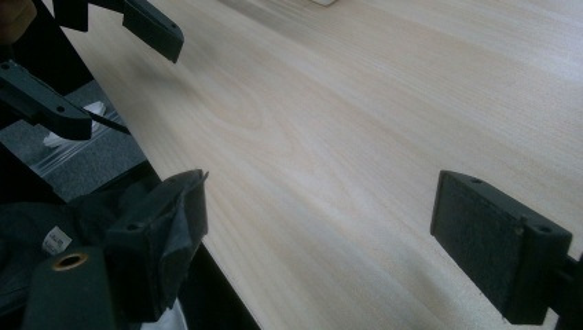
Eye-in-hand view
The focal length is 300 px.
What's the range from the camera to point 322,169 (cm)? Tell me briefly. Roughly 15.2 cm from the viewpoint.
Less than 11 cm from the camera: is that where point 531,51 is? no
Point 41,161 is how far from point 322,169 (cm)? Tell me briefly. roughly 142.1 cm
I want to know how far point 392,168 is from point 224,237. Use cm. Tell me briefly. My estimate is 8.7 cm.
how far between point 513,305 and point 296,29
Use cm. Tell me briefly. Approximately 21.0 cm.
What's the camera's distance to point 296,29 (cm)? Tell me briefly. It's about 22.3 cm away.
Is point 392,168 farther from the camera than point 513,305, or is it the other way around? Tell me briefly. Point 392,168, I'd say.
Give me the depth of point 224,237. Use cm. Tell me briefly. Looks like 14.3 cm.
